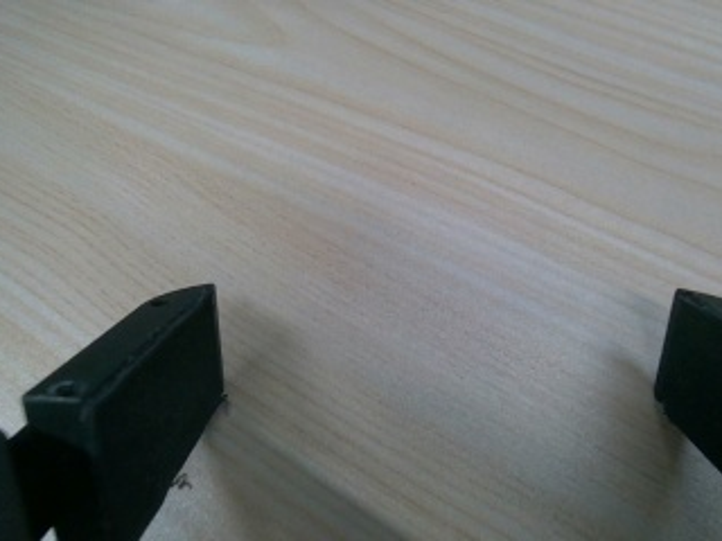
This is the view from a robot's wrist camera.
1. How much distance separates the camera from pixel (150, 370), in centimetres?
6.6
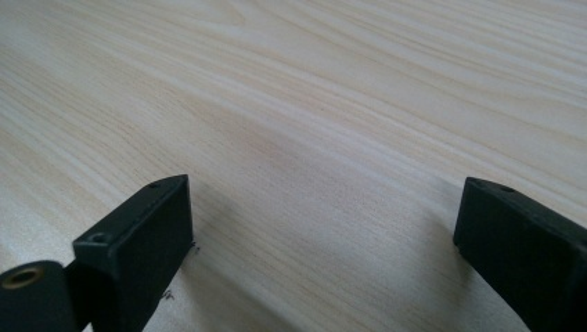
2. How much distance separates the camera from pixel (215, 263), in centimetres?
9.9
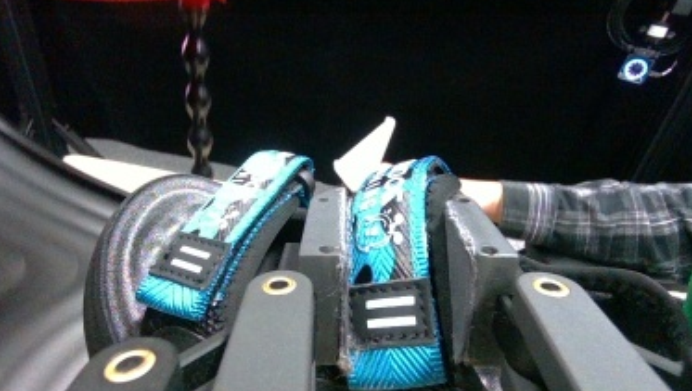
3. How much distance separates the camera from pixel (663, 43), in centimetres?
114.3
